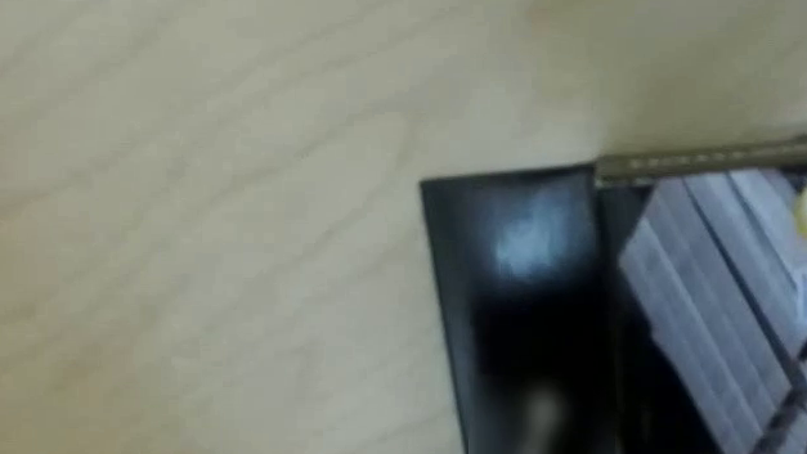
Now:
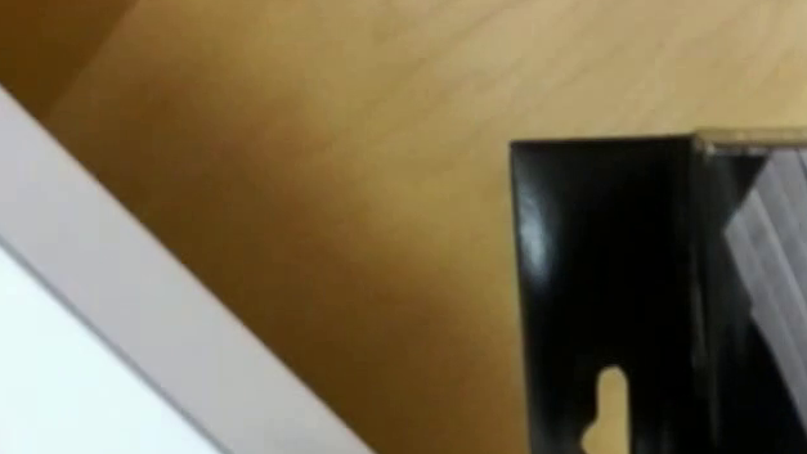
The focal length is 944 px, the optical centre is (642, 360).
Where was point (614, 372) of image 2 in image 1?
moved
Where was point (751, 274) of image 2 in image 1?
moved
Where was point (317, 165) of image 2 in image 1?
out of view
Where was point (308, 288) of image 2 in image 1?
out of view
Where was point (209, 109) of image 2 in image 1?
out of view
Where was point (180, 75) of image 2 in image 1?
out of view
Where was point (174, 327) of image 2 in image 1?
out of view
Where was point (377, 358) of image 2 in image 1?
out of view
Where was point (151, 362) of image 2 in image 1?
out of view
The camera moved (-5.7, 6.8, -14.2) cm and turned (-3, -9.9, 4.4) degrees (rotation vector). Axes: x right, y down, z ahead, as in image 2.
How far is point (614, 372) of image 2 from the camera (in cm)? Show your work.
In image 1: it moved, so can't triangulate
Depth by eye ≈ 16.7 cm
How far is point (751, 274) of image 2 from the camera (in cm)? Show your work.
In image 1: it moved, so can't triangulate
Depth by eye ≈ 13.0 cm
